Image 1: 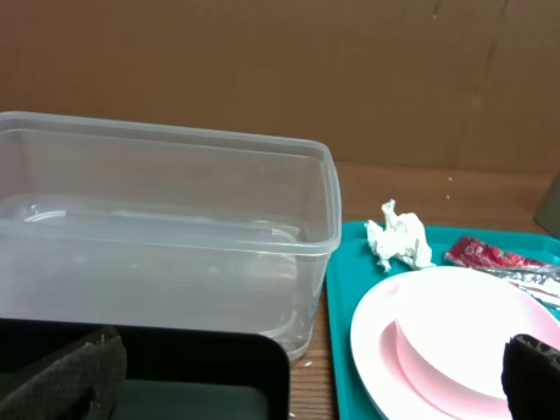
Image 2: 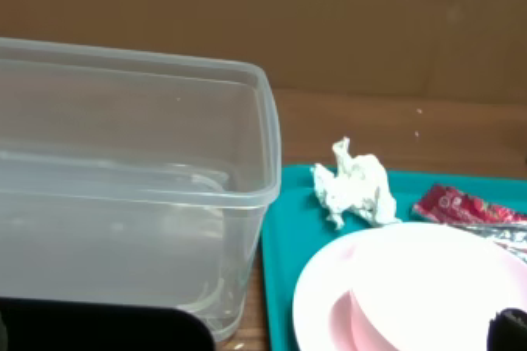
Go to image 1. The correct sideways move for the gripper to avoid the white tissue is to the left.
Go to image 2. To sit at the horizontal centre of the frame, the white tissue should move left.
